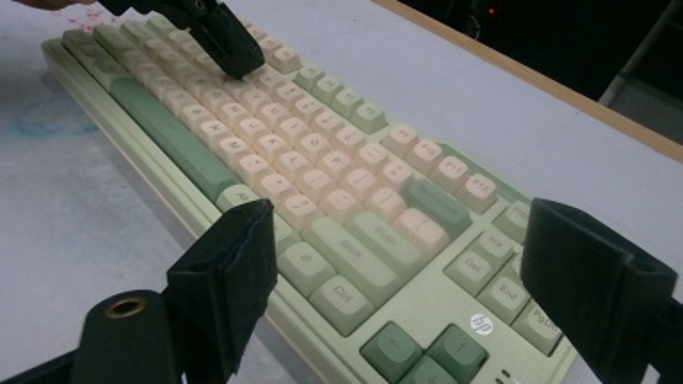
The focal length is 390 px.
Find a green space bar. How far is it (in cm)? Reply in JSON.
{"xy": [205, 171], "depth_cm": 19.5}
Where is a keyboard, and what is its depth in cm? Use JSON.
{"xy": [404, 312], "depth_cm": 16.6}
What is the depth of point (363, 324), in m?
0.160
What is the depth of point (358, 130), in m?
0.245
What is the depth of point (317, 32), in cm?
40.8
